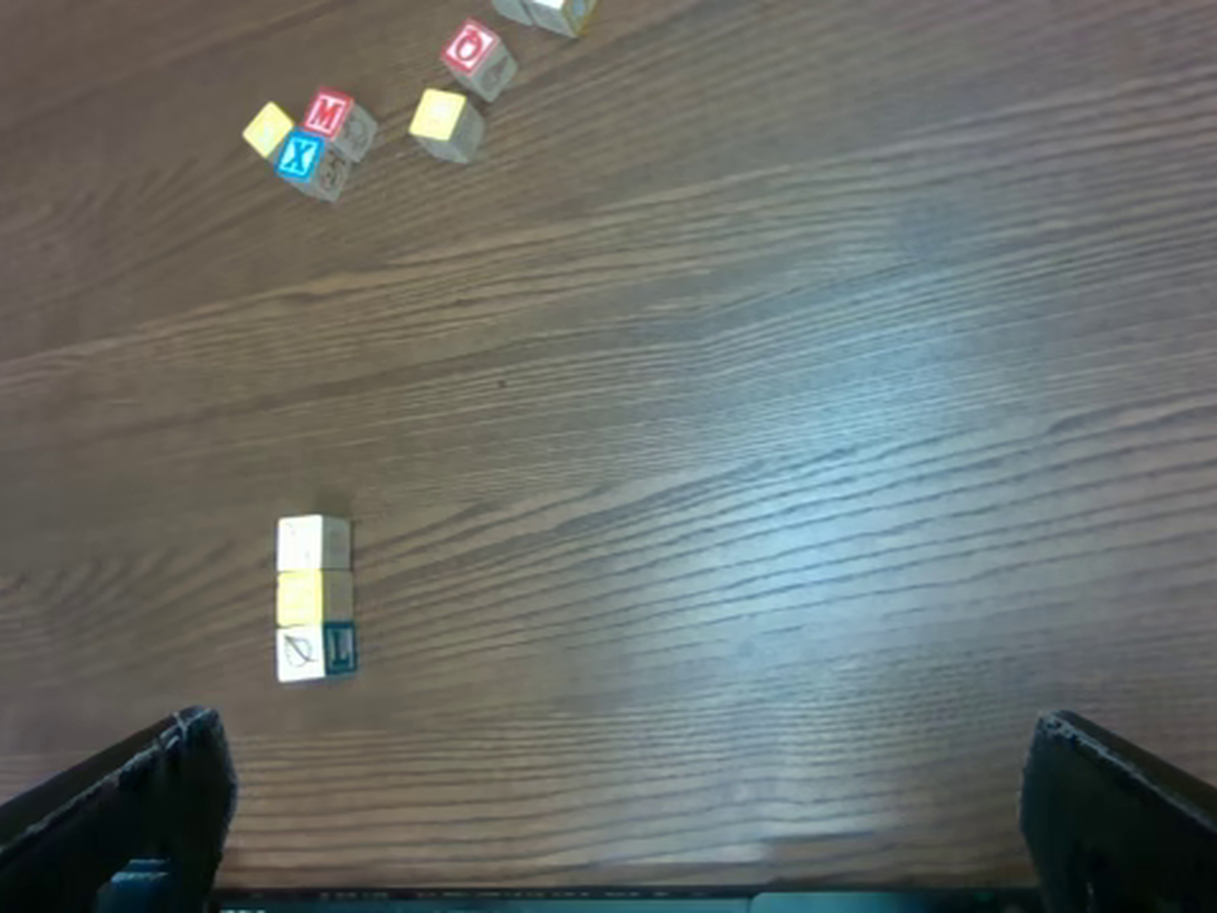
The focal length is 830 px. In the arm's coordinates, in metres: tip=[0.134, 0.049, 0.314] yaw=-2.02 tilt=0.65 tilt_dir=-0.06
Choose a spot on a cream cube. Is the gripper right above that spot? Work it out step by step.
Cream cube: at (315, 536)
Where the gripper would land: (808, 631)
Offset right in the picture ≈ -0.273 m
Offset up in the picture ≈ 0.049 m
Picture right, in the arm's axes = (cos(yaw), sin(yaw)) = (cos(-2.02), sin(-2.02)) = (-0.434, -0.901)
Picture up, in the arm's axes = (-sin(yaw), cos(yaw)) = (0.901, -0.434)
Move = offset right × picture right + offset up × picture up = -0.273 × (-0.434, -0.901) + 0.049 × (0.901, -0.434) = (0.163, 0.225) m
Goal = tip + move = (0.134, 0.049) + (0.163, 0.225) = (0.297, 0.274) m
Length of the move = √(0.163² + 0.225²) = 0.278 m
Lined up (within 0.02 m)? 0.278 ≥ 0.02, so no
